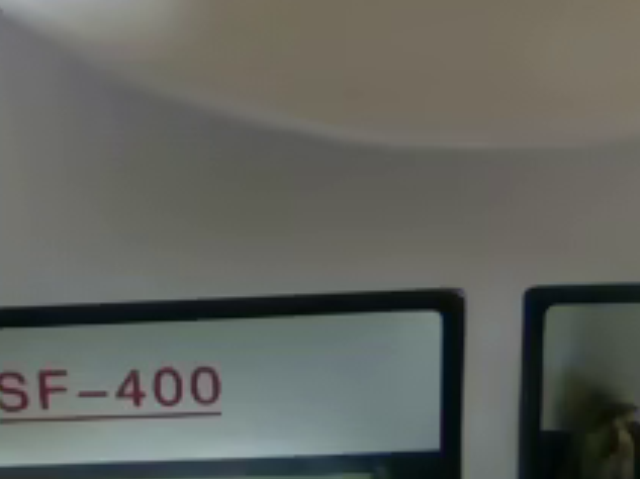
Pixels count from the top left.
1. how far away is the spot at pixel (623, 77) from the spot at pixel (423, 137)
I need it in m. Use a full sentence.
The spot at pixel (423, 137) and the spot at pixel (623, 77) sit about 0.017m from each other.
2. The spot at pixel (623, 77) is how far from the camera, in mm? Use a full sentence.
From the viewpoint of this photo, the spot at pixel (623, 77) is 87mm away.
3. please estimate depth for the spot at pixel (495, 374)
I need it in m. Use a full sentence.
The spot at pixel (495, 374) has a depth from the camera of 0.099m.
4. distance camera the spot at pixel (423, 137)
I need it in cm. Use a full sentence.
The distance from the camera to the spot at pixel (423, 137) is 9.0cm.
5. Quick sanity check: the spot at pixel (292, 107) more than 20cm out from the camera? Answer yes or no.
no
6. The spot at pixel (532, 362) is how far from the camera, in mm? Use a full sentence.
From the viewpoint of this photo, the spot at pixel (532, 362) is 99mm away.
